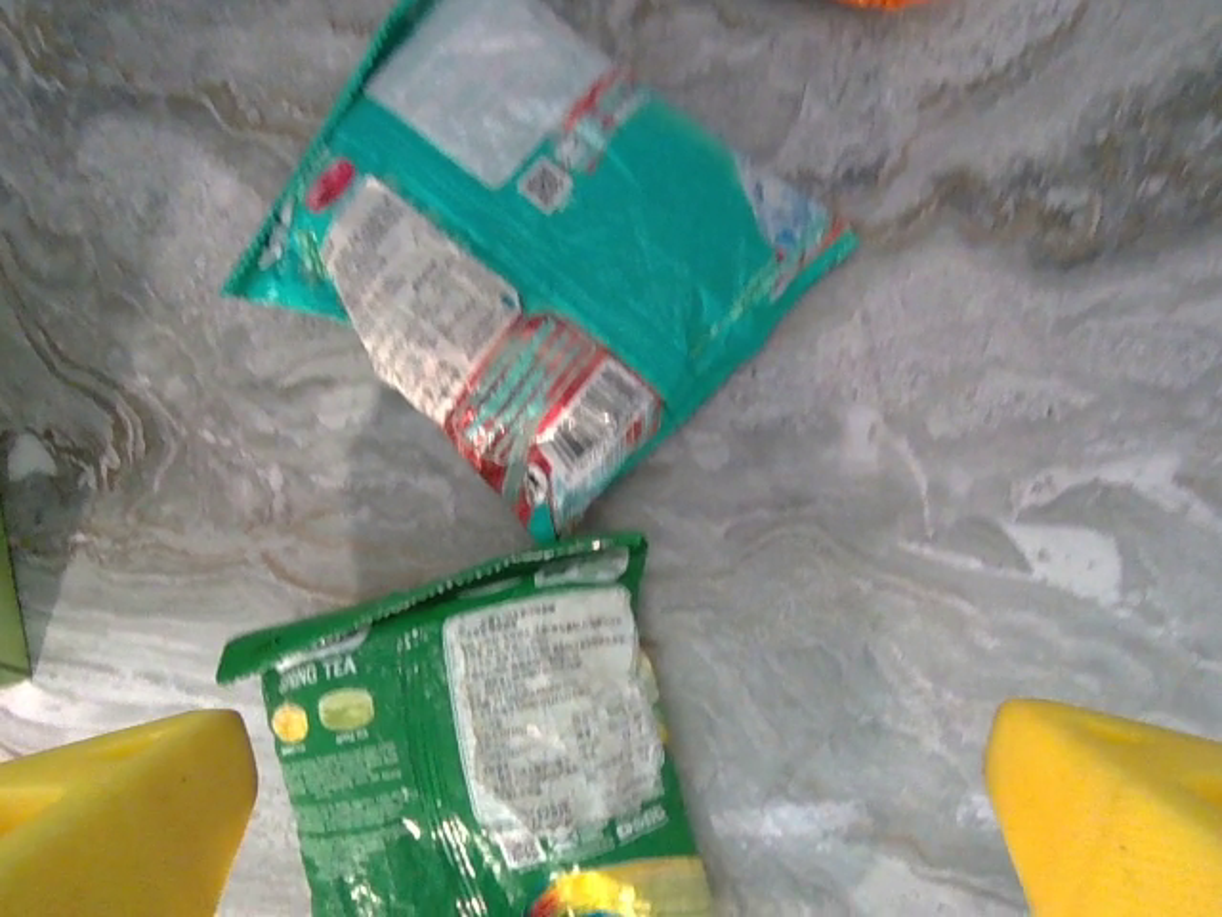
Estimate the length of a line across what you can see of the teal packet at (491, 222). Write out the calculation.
Actual span ≈ 13.9 cm
Opposite edges: (339, 102), (709, 395)
Apparent span = √((709 − 339)² + (395 − 102)²) = 472 px
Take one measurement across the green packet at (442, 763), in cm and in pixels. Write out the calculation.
Actual span ≈ 11.2 cm
Opposite edges: (289, 791), (662, 724)
Apparent span = √((662 − 289)² + (791 − 724)²) = 379 px
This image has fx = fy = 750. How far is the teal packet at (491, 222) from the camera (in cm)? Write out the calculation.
Distance = focal length × actual span ÷ apparent span = 750 × 13.9 ÷ 472 = 22.1 cm
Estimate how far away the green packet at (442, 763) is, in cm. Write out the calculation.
Distance = focal length × actual span ÷ apparent span = 750 × 11.2 ÷ 379 = 22.2 cm
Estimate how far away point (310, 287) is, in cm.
22.5
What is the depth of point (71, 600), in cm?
27.7
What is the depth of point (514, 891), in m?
0.209
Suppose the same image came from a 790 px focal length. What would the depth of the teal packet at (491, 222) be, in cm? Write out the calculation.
Distance = focal length × actual span ÷ apparent span = 790 × 13.9 ÷ 472 = 23.3 cm
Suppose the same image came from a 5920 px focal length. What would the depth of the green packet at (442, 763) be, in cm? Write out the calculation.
Distance = focal length × actual span ÷ apparent span = 5920 × 11.2 ÷ 379 = 174.9 cm
